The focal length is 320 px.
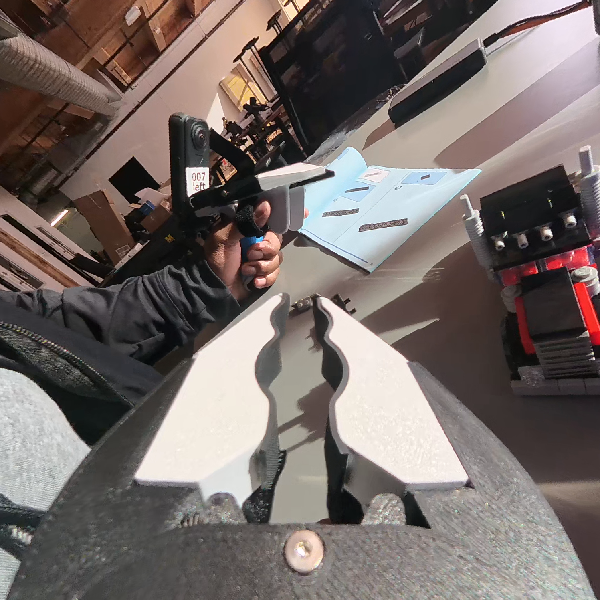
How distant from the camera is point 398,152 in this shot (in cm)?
43.0

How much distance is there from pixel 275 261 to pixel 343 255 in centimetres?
9.4

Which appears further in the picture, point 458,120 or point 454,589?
point 458,120

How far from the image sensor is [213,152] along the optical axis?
342.3 centimetres

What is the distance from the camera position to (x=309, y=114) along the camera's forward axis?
4.746ft

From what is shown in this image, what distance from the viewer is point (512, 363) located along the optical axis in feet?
0.440

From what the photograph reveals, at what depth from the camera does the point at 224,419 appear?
74 millimetres

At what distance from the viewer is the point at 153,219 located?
8.190ft

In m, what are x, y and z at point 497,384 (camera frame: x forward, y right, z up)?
(0.150, 0.095, -0.041)

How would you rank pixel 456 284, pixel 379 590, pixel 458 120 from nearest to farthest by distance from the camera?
pixel 379 590 < pixel 456 284 < pixel 458 120

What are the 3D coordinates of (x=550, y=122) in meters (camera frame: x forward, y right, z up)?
(0.267, 0.200, 0.140)

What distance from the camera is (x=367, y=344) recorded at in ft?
0.336

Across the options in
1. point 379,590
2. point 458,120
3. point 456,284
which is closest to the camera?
point 379,590

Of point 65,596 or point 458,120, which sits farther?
point 458,120

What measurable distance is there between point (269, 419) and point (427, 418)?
0.038 m

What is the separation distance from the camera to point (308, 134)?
4.856 ft

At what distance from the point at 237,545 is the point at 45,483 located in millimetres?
192

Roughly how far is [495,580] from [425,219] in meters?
0.276

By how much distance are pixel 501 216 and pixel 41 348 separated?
0.303 metres

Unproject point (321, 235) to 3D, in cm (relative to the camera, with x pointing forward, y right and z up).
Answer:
(40.3, 2.7, 7.7)

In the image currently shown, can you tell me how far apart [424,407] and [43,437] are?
229 millimetres

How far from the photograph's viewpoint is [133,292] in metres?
0.390
